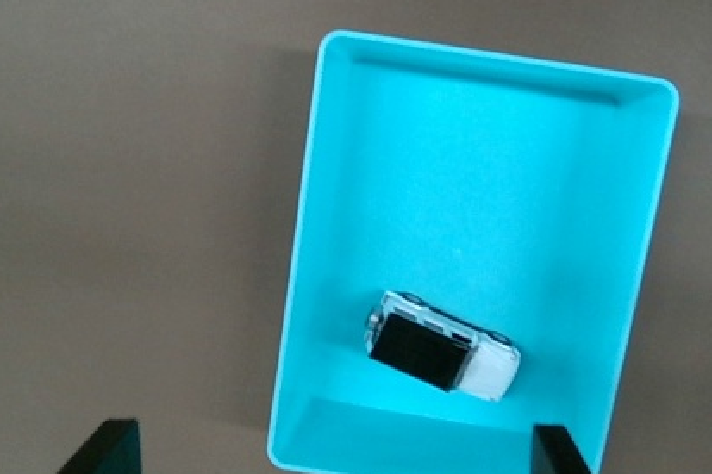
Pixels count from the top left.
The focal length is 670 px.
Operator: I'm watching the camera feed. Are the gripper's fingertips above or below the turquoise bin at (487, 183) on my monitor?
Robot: below
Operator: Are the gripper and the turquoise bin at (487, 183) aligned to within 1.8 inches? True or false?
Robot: false
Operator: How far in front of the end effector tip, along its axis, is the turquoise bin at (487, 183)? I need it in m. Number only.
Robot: 0.333
